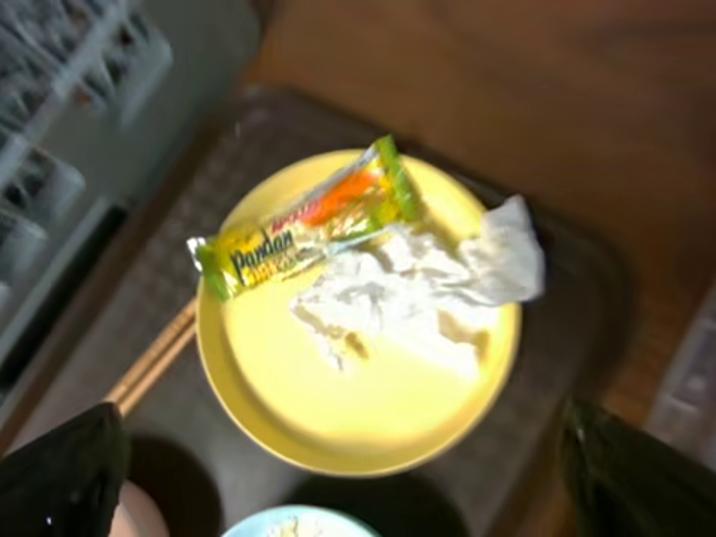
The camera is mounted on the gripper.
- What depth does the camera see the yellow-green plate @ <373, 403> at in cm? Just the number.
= 27.7
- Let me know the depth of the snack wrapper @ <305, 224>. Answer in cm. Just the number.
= 29.1
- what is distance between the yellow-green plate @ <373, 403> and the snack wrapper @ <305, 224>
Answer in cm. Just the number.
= 11.2
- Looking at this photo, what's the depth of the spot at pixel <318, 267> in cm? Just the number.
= 29.1
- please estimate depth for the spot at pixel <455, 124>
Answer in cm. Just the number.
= 31.4
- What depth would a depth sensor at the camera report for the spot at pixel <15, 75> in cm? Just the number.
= 36.3
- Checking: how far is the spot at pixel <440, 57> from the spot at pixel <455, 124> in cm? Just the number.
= 5.1
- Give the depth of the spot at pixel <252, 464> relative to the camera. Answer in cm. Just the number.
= 28.4
